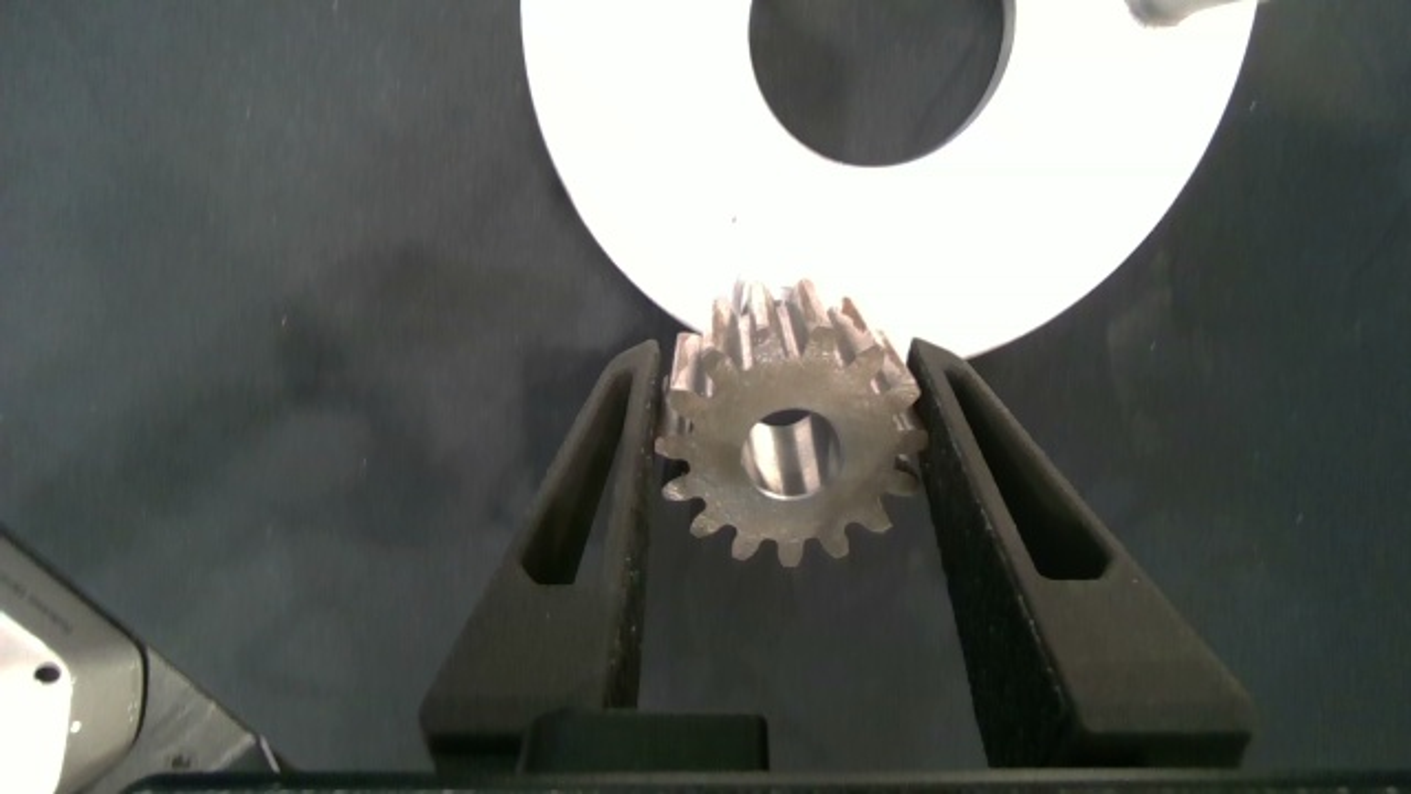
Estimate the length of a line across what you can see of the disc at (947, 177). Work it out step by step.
Actual size ~ 12.5 cm
Edges: (561, 177), (1189, 177)
Apparent size = 1189 - 561 = 628 px
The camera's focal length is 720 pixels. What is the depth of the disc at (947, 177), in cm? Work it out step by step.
Depth = focal length * actual size / apparent size = 720 * 12.5 / 628 = 14.3 cm
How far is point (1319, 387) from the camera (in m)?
0.16
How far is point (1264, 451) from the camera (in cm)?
16.9
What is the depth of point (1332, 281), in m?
0.15
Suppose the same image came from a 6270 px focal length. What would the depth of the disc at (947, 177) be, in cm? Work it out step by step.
Depth = focal length * actual size / apparent size = 6270 * 12.5 / 628 = 124.8 cm
